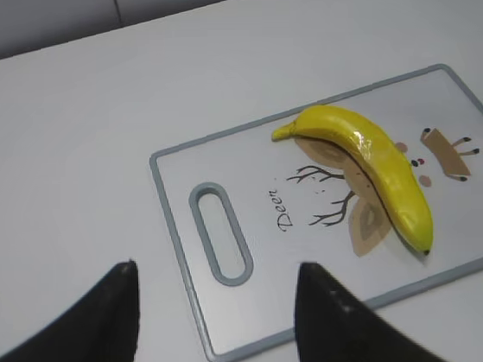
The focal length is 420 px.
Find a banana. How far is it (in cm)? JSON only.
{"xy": [338, 125], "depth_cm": 43.0}
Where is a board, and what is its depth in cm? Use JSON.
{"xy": [294, 200], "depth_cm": 43.0}
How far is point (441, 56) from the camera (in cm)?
49.9
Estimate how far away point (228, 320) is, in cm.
38.3
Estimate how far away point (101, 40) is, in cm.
58.5
